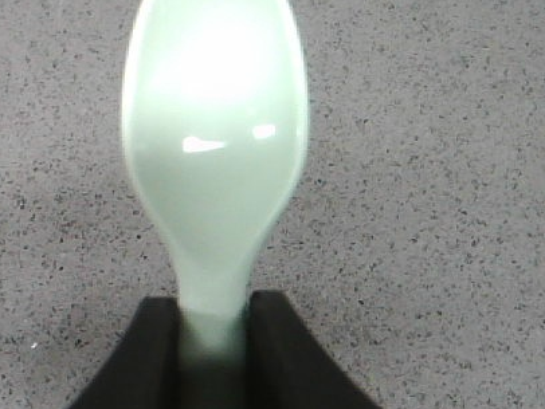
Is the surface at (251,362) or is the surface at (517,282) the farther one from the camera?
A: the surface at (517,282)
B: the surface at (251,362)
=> A
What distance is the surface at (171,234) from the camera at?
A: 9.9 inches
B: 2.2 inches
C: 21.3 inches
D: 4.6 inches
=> D
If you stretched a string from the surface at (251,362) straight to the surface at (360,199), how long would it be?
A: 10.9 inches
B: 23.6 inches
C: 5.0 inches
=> A
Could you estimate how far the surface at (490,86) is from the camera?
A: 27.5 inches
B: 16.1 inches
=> B
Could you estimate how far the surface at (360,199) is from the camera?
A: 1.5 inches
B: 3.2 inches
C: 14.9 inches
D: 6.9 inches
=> C
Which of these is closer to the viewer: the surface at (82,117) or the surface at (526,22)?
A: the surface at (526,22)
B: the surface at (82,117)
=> B
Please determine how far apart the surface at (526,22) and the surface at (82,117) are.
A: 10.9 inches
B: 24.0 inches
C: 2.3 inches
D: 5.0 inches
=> A
